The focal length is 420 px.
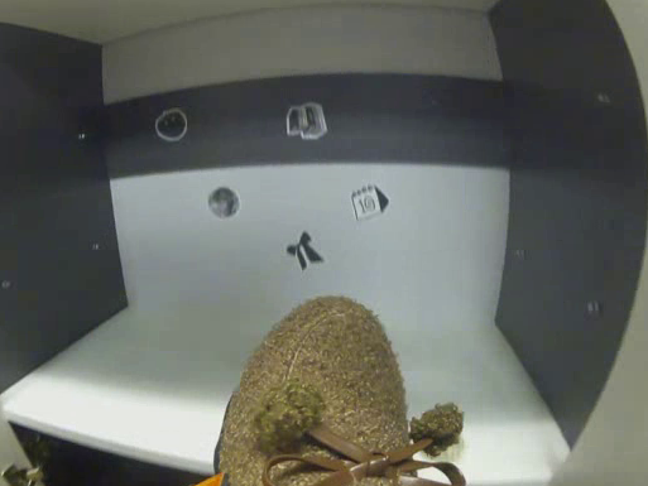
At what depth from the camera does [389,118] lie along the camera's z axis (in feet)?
1.380

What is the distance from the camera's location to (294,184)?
445 millimetres

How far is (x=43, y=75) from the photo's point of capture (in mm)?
332

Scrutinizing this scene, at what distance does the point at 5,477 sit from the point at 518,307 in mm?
538

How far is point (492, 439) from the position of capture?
0.232m

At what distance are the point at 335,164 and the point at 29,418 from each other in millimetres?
410

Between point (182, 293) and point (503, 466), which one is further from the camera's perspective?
point (182, 293)

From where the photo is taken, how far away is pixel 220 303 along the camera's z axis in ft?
1.575

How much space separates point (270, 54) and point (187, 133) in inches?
5.69

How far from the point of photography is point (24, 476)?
23.8 cm

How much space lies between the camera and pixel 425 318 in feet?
1.492

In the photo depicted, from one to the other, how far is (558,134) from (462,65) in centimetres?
17.1

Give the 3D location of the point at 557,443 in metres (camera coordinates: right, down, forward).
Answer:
(0.177, 0.146, 0.219)

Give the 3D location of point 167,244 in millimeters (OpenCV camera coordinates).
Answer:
(-193, -2, 473)

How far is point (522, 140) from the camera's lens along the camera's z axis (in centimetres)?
37.2

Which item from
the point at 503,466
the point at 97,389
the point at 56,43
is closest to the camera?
the point at 503,466

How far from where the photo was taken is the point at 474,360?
349 mm

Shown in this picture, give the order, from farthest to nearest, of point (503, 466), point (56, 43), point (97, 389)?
point (56, 43)
point (97, 389)
point (503, 466)

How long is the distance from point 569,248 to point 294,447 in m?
0.271

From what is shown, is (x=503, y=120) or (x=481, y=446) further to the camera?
(x=503, y=120)

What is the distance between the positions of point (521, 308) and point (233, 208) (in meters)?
0.336

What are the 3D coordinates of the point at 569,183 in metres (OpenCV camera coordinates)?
(0.196, -0.061, 0.275)
